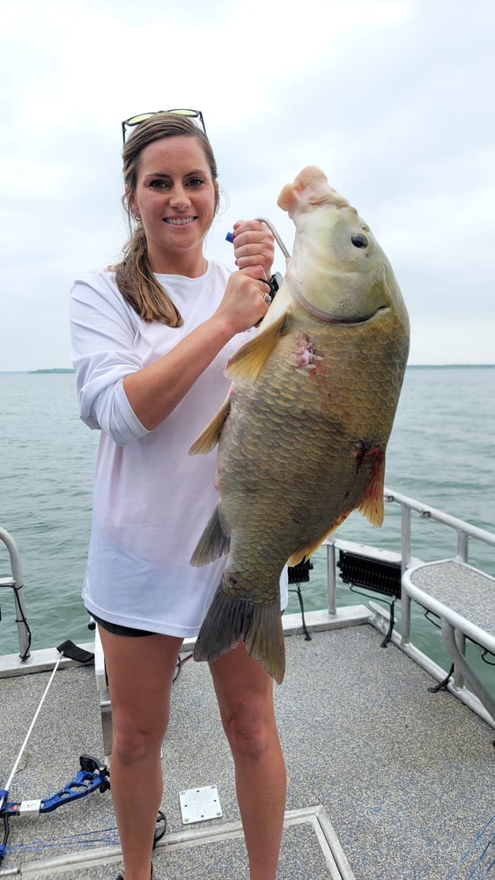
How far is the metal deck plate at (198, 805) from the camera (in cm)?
255.9
